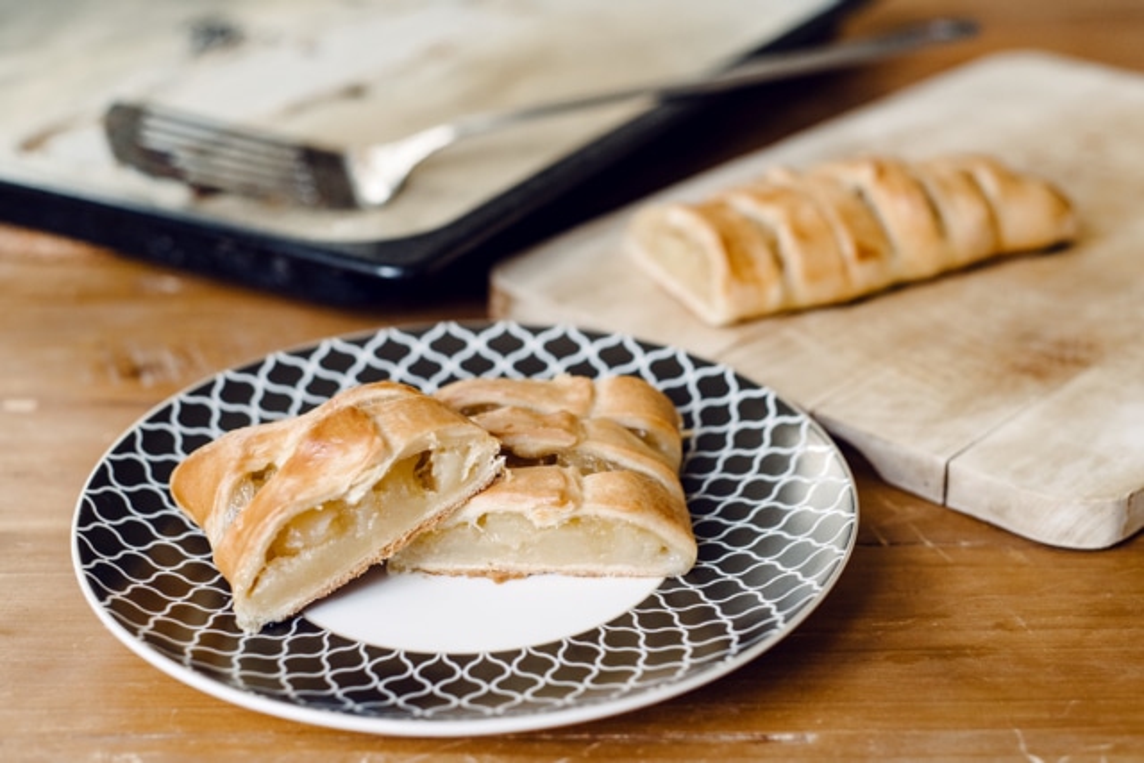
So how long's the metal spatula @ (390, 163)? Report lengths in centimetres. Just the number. 31.8
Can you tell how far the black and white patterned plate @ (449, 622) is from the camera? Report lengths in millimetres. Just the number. 552
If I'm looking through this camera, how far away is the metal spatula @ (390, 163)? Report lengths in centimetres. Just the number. 78.6
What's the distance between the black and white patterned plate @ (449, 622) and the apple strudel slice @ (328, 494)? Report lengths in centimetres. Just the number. 4.8
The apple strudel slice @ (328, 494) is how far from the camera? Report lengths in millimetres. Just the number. 543
